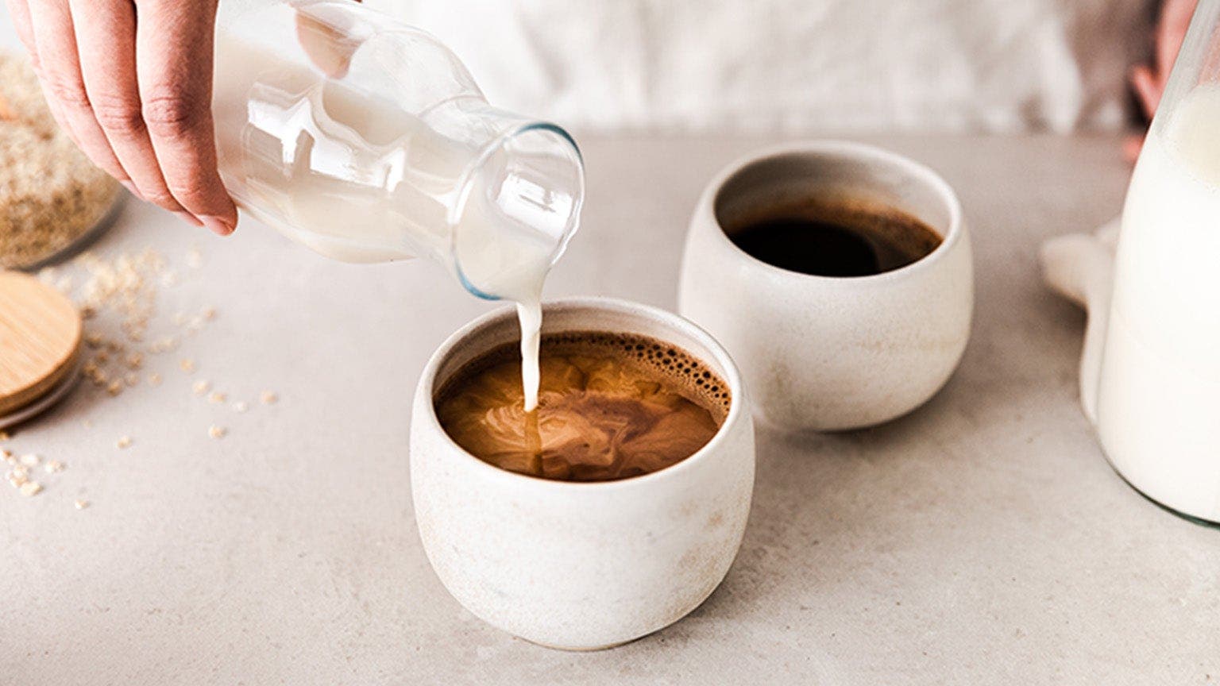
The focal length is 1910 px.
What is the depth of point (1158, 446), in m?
0.56
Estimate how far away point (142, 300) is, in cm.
66.0
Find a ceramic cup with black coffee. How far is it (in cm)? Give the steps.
Pixel: (832, 282)
Edges: (725, 170), (935, 392)
Apparent size = sqrt((935 - 725)^2 + (392 - 170)^2) = 306 px
True size: about 9.2 cm
Distance from the camera = focal length * true size / apparent size = 1910 * 9.2 / 306 = 57.4 cm
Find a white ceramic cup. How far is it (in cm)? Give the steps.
Pixel: (580, 525)
Edges: (414, 499), (748, 510)
Apparent size = sqrt((748 - 414)^2 + (510 - 499)^2) = 334 px
True size: about 8.7 cm
Distance from the camera = focal length * true size / apparent size = 1910 * 8.7 / 334 = 49.8 cm
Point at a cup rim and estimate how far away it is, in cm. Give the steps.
Pixel: (587, 304)
Edges: (416, 392), (743, 390)
Apparent size = sqrt((743 - 416)^2 + (392 - 390)^2) = 327 px
True size: about 8.9 cm
Distance from the camera = focal length * true size / apparent size = 1910 * 8.9 / 327 = 52.0 cm
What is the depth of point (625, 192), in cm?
72.7
